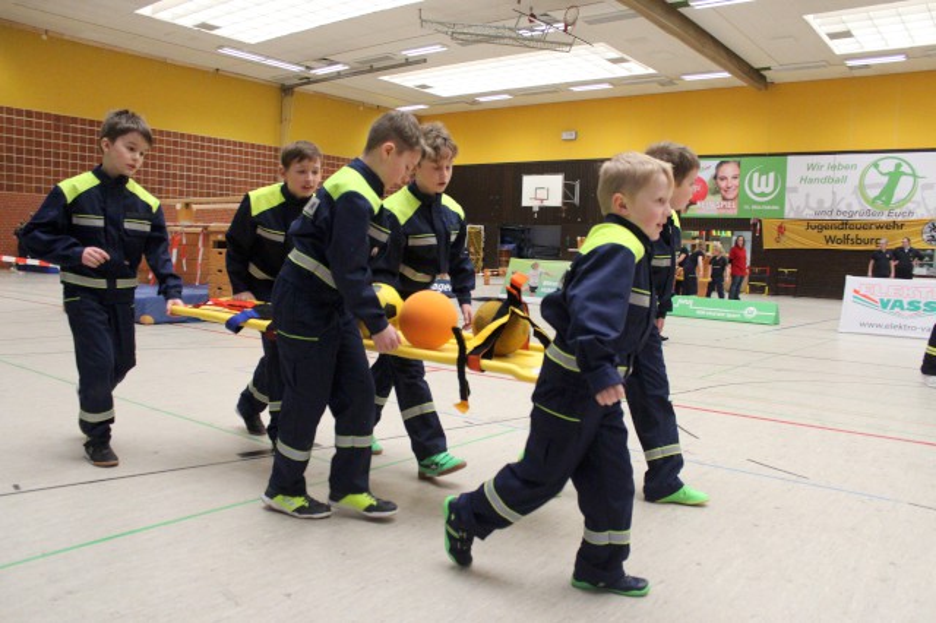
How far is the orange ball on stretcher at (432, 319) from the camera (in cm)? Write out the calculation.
Edge pixels: (398, 318), (459, 318)
True size ≈ 29.1 cm
Size in the image = 459 - 398 = 61 px
Focal length ≈ 740 px
Depth = focal length × true size / size in the image = 740 × 29.1 / 61 = 353.0 cm
